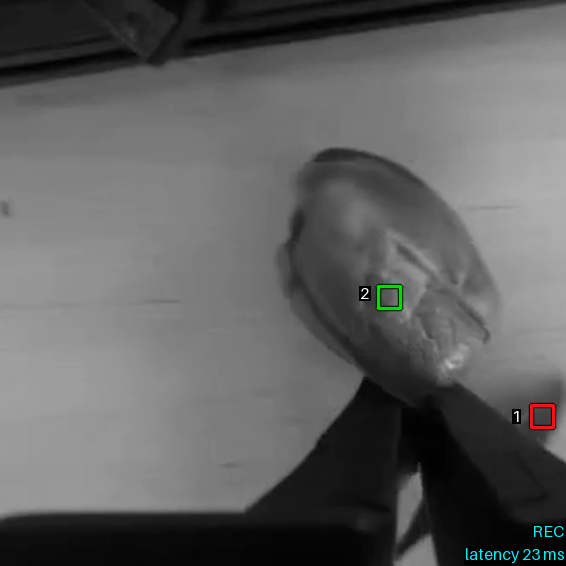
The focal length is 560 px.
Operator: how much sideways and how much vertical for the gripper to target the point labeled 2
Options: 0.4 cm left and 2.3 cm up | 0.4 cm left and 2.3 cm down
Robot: 0.4 cm left and 2.3 cm up
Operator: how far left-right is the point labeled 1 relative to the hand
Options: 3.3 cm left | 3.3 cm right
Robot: 3.3 cm right
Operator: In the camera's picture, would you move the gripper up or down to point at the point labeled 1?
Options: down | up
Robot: down
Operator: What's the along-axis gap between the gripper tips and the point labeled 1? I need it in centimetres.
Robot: 1.3 cm
